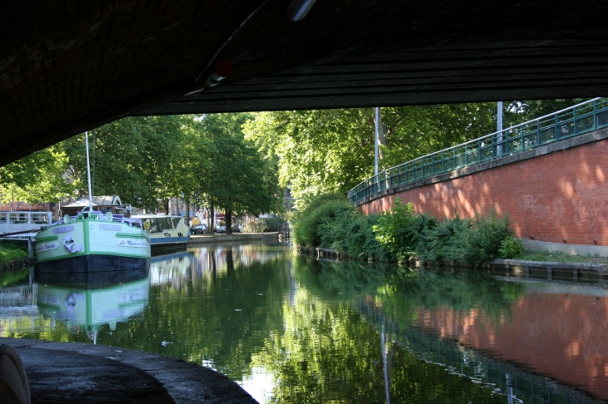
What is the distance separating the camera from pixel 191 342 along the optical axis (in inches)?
482

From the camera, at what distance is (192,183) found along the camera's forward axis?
225 feet

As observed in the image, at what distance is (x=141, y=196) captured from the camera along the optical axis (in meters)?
58.0

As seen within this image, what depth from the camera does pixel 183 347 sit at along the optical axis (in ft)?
38.5

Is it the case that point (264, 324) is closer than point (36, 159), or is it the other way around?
point (264, 324)

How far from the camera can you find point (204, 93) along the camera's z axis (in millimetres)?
10641

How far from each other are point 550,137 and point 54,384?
21.9 metres

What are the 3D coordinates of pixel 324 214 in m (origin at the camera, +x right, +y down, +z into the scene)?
(1.18, 0.75, 44.56)

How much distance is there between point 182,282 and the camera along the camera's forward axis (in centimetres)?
2611

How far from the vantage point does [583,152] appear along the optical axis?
949 inches

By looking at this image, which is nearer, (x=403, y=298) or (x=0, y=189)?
(x=403, y=298)

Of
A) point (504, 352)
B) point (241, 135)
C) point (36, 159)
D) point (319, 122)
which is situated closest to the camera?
point (504, 352)

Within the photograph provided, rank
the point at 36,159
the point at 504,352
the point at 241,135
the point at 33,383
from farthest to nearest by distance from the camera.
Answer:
the point at 241,135 → the point at 36,159 → the point at 504,352 → the point at 33,383

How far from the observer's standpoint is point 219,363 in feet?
33.8

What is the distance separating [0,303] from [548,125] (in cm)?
1808

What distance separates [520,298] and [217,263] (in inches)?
840

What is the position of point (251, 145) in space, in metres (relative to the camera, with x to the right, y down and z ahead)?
(-5.22, -5.64, 77.25)

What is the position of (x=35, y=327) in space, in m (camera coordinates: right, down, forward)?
(-5.22, 2.44, 14.97)

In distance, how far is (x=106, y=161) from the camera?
53.8 m

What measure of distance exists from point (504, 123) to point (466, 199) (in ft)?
53.4

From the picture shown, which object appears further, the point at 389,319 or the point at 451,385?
the point at 389,319

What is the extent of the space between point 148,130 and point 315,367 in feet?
166

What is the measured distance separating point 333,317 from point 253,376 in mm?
5812
